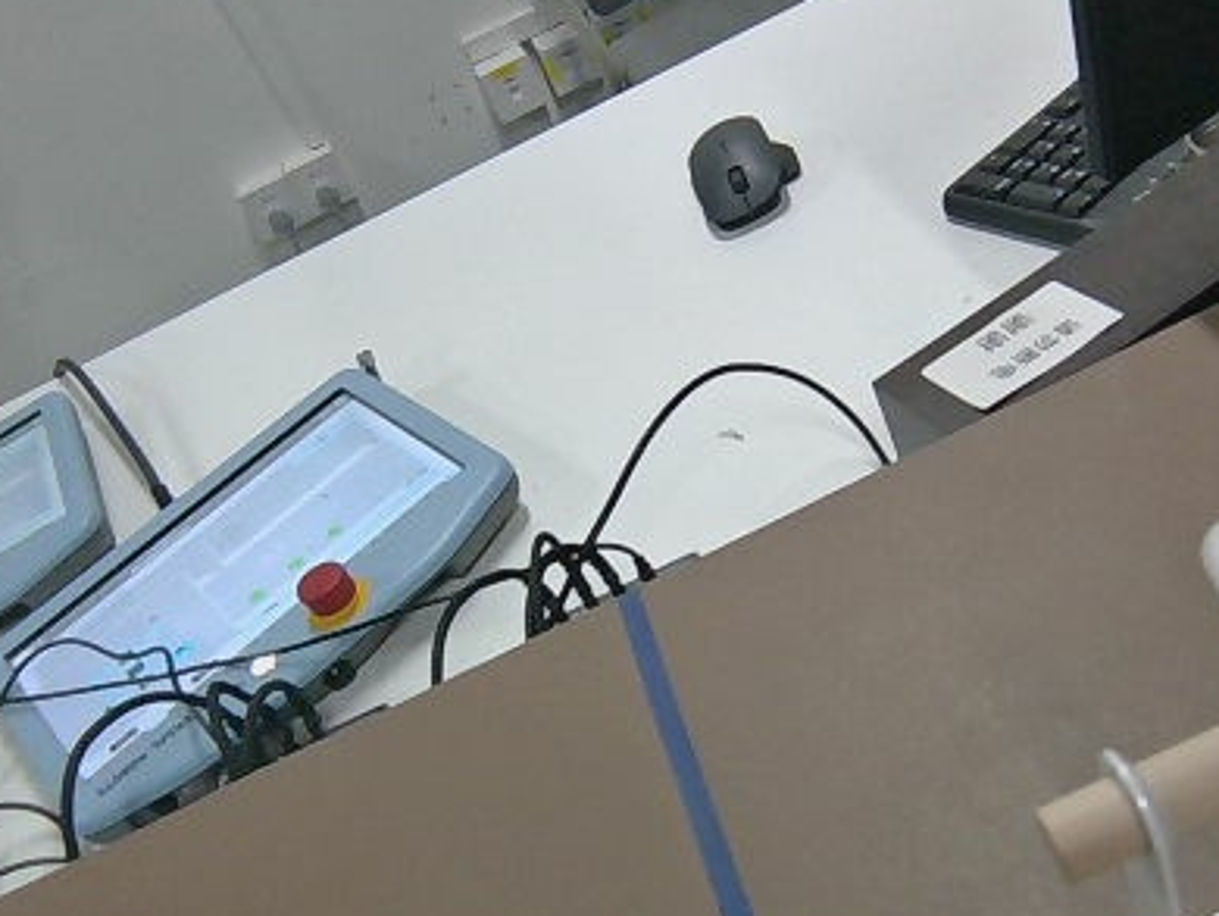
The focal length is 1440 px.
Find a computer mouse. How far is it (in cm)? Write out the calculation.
Location: (742, 170)
Edge pixels: (694, 193), (786, 147)
Size in pixels = sqrt((786 - 694)^2 + (193 - 147)^2) = 103 px
Actual size: about 6.8 cm
Distance from the camera = focal length * actual size / size in pixels = 1440 * 6.8 / 103 = 95.1 cm
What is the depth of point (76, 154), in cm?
223.2
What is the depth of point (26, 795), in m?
0.792
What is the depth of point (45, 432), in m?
1.038
